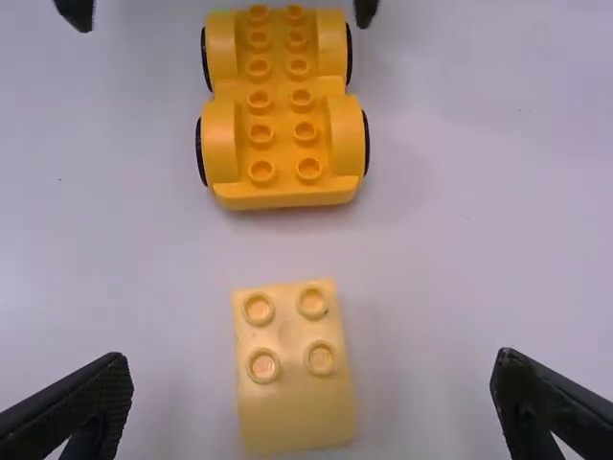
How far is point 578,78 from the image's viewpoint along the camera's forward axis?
18.1 centimetres

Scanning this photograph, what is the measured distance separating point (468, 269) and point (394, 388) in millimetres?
52

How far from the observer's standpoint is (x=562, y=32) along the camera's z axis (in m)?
0.19

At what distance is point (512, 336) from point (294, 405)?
0.08 m

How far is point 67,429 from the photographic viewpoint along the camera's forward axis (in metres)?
0.07

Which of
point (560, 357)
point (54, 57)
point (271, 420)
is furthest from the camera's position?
point (54, 57)

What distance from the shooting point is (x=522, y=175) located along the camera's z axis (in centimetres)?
15.8

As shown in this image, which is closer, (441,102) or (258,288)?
(258,288)

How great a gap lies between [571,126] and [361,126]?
110 mm

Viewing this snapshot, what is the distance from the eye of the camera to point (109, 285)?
0.14 metres

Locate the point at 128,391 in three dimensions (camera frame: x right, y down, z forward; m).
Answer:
(-0.046, 0.040, 0.095)

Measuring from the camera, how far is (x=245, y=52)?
6.01 inches

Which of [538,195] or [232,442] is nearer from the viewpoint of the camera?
[232,442]

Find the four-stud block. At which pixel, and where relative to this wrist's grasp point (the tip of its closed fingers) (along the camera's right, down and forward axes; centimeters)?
(293,370), offset (-0.5, 0.3, 1.1)

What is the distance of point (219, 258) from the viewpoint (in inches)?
5.51

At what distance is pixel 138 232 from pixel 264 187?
0.05 meters

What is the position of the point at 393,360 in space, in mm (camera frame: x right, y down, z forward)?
(29, 43, 126)

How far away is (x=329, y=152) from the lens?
131 mm
